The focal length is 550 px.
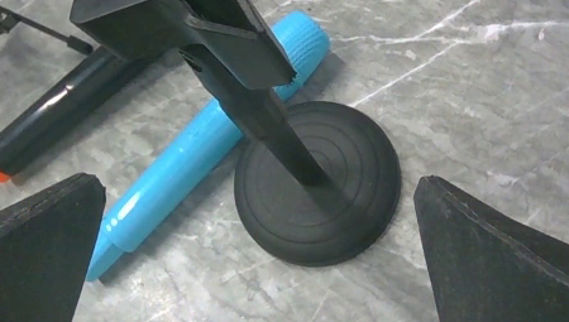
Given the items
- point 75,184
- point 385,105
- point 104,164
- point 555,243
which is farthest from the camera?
point 104,164

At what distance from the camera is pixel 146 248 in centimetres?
38.9

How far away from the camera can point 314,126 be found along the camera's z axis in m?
0.366

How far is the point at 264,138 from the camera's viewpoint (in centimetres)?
27.0

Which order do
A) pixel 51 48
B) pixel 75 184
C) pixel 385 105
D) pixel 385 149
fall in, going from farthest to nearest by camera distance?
1. pixel 51 48
2. pixel 385 105
3. pixel 385 149
4. pixel 75 184

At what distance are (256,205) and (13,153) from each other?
20.6 cm

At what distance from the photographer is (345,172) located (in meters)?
0.347

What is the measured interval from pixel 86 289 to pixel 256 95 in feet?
0.774

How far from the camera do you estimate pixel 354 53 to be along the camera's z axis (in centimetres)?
39.2

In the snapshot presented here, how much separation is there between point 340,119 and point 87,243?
0.792 feet

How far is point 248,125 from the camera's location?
0.253 m

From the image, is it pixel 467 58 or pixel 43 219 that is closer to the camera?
pixel 43 219

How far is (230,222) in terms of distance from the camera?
1.238 feet

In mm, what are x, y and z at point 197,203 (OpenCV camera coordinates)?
(-61, 30, 389)

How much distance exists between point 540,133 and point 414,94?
8.2 cm

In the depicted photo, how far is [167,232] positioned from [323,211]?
0.117 m

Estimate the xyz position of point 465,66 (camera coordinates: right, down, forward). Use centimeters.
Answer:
(12.1, -6.4, 36.5)

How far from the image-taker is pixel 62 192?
12.8cm

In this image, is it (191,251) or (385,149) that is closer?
(385,149)

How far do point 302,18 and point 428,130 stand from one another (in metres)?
0.112

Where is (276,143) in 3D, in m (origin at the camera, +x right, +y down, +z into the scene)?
(-0.004, -0.009, 0.277)

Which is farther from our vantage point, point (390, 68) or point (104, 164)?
point (104, 164)

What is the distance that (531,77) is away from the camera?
349mm
